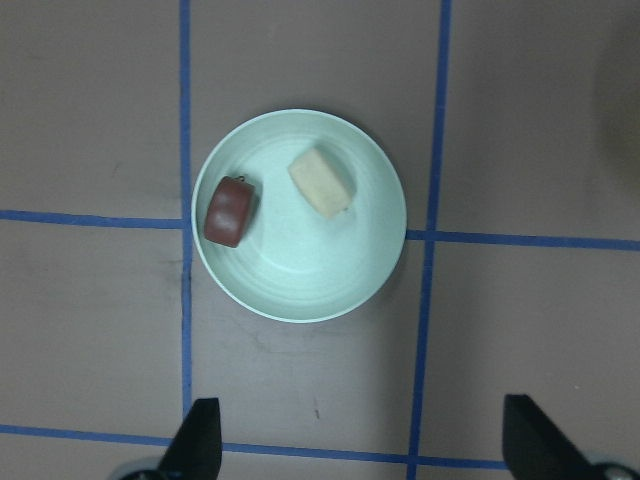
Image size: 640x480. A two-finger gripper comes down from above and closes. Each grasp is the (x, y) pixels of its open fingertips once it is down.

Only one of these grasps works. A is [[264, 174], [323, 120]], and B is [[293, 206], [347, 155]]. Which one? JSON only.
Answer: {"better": "B", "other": "slips"}

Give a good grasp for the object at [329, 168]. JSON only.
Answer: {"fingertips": [[296, 203], [347, 162]]}

